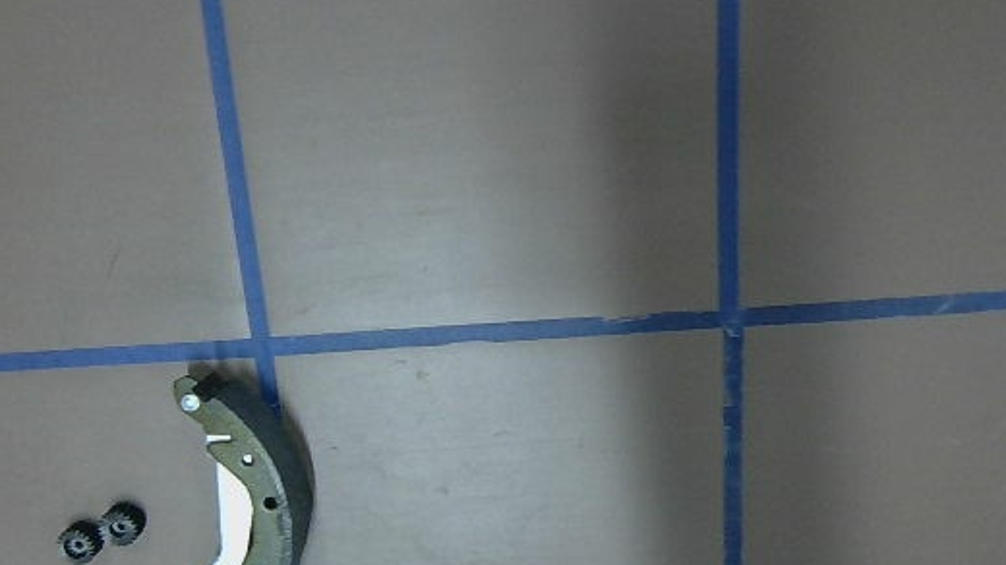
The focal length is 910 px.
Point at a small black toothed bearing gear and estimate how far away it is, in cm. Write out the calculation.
Pixel: (124, 523)
Endpoints: (108, 539), (141, 507)
Span in pixels = √((141 - 108)² + (539 - 507)²) = 46 px
Physical span ≈ 2.4 cm
Distance from the camera = focal length × physical span / span in pixels = 910 × 2.4 / 46 = 47.5 cm
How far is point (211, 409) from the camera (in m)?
0.444
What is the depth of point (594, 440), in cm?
46.8
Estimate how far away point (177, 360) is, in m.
0.463
